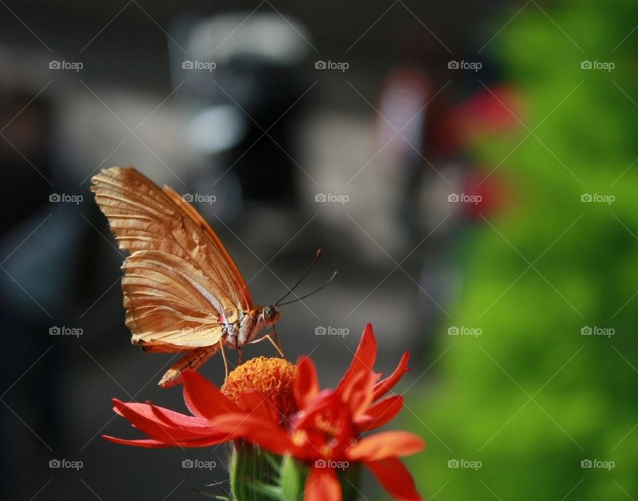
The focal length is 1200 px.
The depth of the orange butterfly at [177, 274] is 25.2 centimetres.
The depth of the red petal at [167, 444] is 20.3 centimetres.
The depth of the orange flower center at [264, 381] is 23.0 centimetres.
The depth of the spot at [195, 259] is 25.1 centimetres.
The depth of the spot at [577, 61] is 32.2 centimetres.
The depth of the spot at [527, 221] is 31.9 centimetres.
